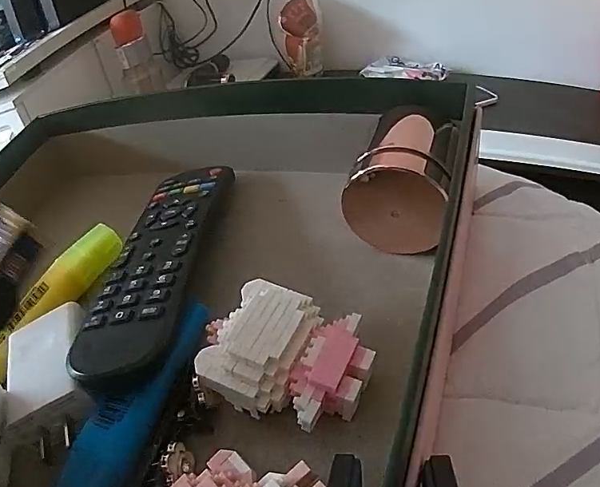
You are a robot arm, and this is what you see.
Work out how far the pink cup seen at (398, 185) is from the camera's viewpoint. Report lengths in m. Answer in JSON.
Answer: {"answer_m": 0.186}
Would you say the point at (562, 322) lies more than 0.3 metres from where the camera is? Answer in JSON.
Answer: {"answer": false}
What's the depth to the blue bar seen at (126, 433)? Report lengths in m. Answer in JSON.
Answer: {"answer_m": 0.147}
Estimate how far the striped white cloth seen at (598, 377) lies from the blue bar seen at (126, 433) in the physical scene. Report lengths in m. Answer in JSON.
Answer: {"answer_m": 0.162}
what depth is the point at (278, 398) at
Report lengths in m. Answer in JSON.
Answer: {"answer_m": 0.147}
depth of the striped white cloth seen at (598, 377)
Report lengths in m. Answer in JSON.
Answer: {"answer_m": 0.143}
